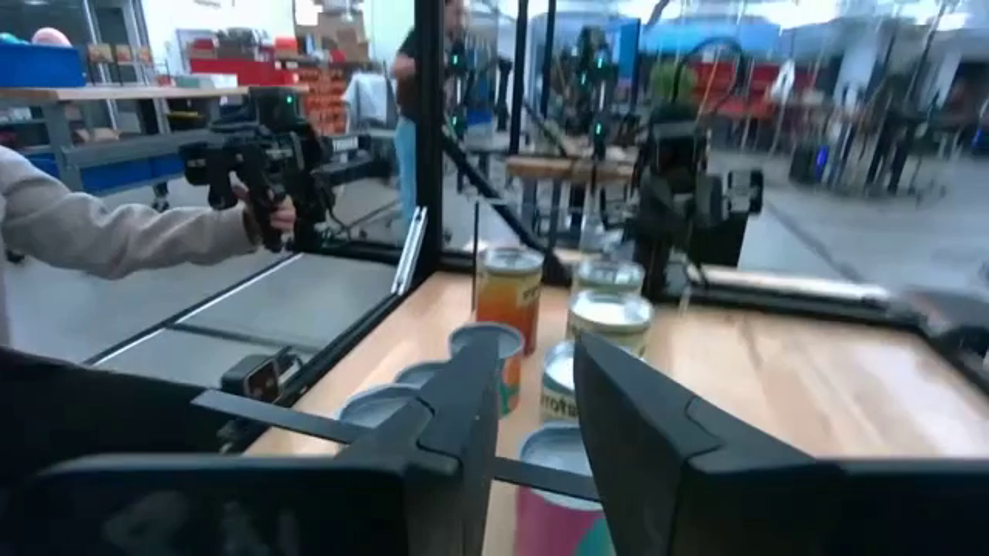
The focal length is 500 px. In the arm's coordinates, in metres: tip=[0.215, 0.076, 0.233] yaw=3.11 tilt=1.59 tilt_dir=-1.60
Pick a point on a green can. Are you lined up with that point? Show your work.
Green can: at (612, 315)
Spot straight below the gripper: below the picture
Offset right in the picture ~ 0.081 m
Offset up in the picture ~ 0.260 m
Picture right, in the arm's axes = (cos(yaw), sin(yaw)) = (cos(3.11), sin(3.11)) = (-1.000, 0.032)
Picture up, in the arm's axes = (-sin(yaw), cos(yaw)) = (-0.032, -1.000)
Move = offset right * picture right + offset up * picture up = 0.081 * (-1.000, 0.032) + 0.260 * (-0.032, -1.000) = (-0.089, -0.257) m
Goal = tip + move = (0.215, 0.076) + (-0.089, -0.257) = (0.126, -0.181) m
Length of the move = sqrt((-0.089)**2 + (-0.257)**2) = 0.272 m
Lined up (within 0.02 m)? 0.272 >= 0.02, so no
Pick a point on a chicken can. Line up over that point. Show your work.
Chicken can: at (510, 267)
Spot straight below the gripper: below the picture
Offset right in the picture ~ 0.004 m
Offset up in the picture ~ 0.355 m
Picture right, in the arm's axes = (cos(yaw), sin(yaw)) = (cos(3.11), sin(3.11)) = (-1.000, 0.032)
Picture up, in the arm's axes = (-sin(yaw), cos(yaw)) = (-0.032, -1.000)
Move = offset right * picture right + offset up * picture up = 0.004 * (-1.000, 0.032) + 0.355 * (-0.032, -1.000) = (-0.015, -0.355) m
Goal = tip + move = (0.215, 0.076) + (-0.015, -0.355) = (0.200, -0.279) m
Length of the move = sqrt((-0.015)**2 + (-0.355)**2) = 0.355 m
Lined up already (within 0.02 m)? 0.355 >= 0.02, so no
